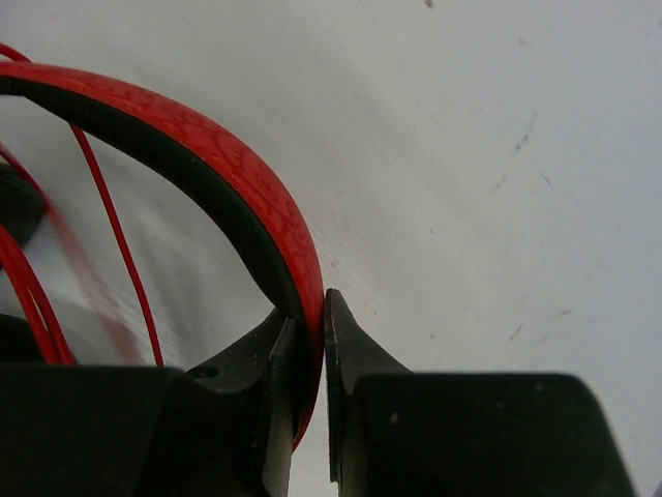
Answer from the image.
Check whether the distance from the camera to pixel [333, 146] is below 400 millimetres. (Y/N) Y
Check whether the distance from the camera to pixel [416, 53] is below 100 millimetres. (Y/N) N
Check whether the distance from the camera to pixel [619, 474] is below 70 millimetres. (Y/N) Y
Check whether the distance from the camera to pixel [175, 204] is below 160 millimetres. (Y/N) N
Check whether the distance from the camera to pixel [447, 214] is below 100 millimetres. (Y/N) N
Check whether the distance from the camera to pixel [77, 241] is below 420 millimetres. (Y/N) Y
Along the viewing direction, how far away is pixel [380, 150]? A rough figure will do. 254 millimetres
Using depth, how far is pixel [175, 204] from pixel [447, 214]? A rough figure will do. 169 millimetres
